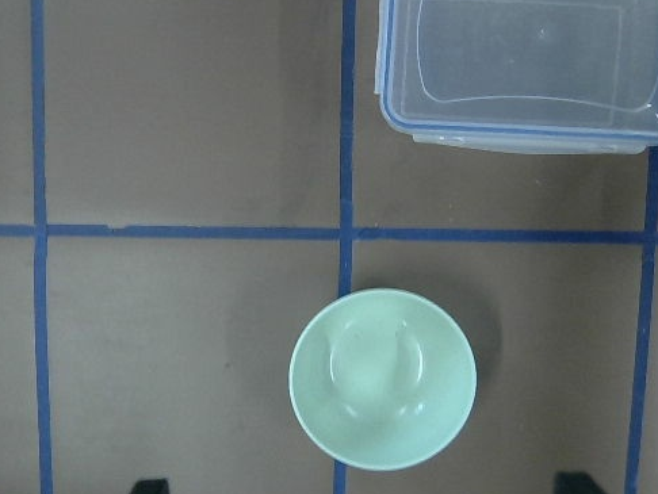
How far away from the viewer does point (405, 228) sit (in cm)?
49.6

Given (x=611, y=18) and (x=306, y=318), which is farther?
(x=306, y=318)

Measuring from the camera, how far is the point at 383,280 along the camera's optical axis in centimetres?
50.0

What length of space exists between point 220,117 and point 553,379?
33.8cm

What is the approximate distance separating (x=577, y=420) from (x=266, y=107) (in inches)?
13.90

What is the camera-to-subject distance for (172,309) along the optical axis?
50.3cm

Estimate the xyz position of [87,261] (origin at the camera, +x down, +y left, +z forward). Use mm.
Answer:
(12, 194, 500)

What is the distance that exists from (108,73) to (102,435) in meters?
0.293

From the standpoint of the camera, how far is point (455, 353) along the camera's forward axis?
18.31 inches

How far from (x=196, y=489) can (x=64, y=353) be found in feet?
0.515

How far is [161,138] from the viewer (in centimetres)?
49.2

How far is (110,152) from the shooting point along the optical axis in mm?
493

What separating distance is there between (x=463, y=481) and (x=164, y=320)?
10.96 inches

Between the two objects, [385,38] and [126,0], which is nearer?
[385,38]

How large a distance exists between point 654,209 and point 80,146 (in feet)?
1.485

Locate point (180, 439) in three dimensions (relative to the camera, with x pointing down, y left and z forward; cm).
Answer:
(15.9, 12.3, 51.2)

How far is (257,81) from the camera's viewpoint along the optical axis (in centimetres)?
48.8

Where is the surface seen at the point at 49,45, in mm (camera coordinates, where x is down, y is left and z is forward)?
(-158, 219, 488)

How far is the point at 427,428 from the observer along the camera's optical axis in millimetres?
475

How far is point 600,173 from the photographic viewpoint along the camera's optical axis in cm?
49.0
